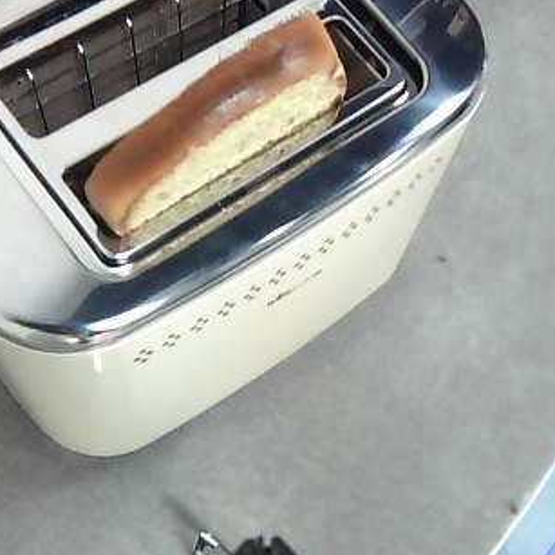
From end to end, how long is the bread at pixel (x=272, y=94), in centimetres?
The span of the bread at pixel (x=272, y=94) along its longest direction is 10.3 centimetres.
